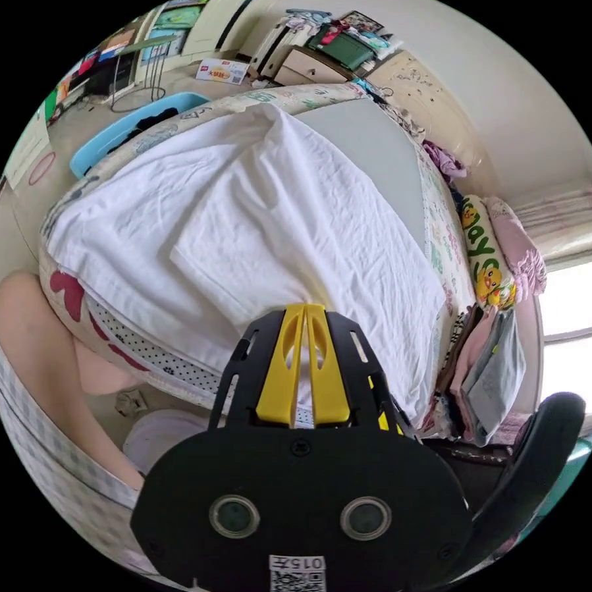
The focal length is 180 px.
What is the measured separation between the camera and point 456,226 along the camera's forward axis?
0.894 m

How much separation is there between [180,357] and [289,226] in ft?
0.559

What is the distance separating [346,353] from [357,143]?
0.540 metres

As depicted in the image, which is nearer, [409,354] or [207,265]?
[207,265]

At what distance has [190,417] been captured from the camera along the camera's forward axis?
0.497 metres

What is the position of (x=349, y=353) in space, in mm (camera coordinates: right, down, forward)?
(26, 28, 84)

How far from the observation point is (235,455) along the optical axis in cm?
4.1

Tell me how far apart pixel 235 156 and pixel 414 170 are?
824mm

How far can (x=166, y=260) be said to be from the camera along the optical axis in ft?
0.449

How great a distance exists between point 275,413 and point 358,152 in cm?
52.6

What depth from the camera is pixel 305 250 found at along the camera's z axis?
0.669 feet

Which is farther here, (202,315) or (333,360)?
(202,315)

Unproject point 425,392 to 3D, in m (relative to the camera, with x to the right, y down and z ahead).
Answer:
(0.293, 0.219, 0.324)

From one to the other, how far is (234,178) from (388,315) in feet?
0.931

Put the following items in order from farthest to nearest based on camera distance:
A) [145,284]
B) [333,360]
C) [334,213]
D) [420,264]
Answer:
1. [420,264]
2. [334,213]
3. [145,284]
4. [333,360]

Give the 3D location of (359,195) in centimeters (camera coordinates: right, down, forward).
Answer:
(10.0, -16.2, 26.2)

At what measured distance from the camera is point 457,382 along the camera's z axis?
363 millimetres

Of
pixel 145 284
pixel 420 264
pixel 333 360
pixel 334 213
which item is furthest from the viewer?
pixel 420 264

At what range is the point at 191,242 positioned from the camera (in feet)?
0.481

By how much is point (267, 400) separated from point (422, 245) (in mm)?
554

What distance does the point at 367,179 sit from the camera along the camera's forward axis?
272 millimetres

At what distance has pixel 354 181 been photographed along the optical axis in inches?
10.16

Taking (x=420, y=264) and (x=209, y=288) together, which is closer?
(x=209, y=288)
